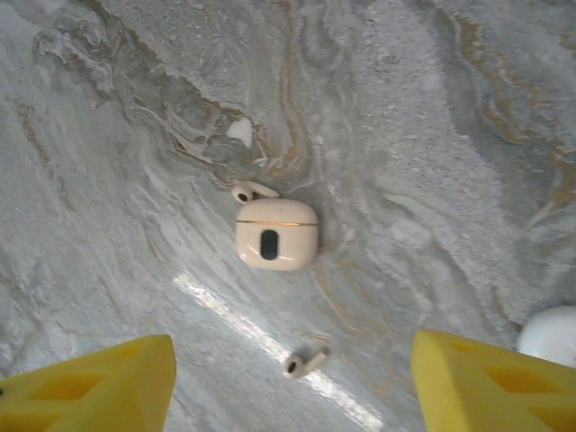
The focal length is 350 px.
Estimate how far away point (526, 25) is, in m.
0.198
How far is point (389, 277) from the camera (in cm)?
21.8
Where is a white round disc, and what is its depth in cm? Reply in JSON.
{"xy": [549, 335], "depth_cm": 17.7}
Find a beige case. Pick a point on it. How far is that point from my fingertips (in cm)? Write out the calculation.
Where the fingertips would meet: pixel (293, 349), depth: about 9.3 cm
Beige case: pixel (276, 229), depth: about 21.5 cm
Forward = object depth - fingertip depth = 21.5 - 9.3 = 12.2 cm
Right of the fingertips: about -0.9 cm
Down from the fingertips: about -2.8 cm
Straight-line distance = sqrt(forward^2 + right^2 + down^2) = sqrt(12.2^2 + (-0.9)^2 + (-2.8)^2) = 12.5 cm
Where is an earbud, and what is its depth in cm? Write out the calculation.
Position in the image: (297, 368)
Opposite edges: (284, 369), (325, 359)
Span in pixels = sqrt((325 - 284)^2 + (369 - 359)^2) = 42 px
Actual span: about 2.7 cm
Depth = focal length * actual span / span in pixels = 350 * 2.7 / 42 = 22.5 cm
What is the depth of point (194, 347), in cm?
25.8
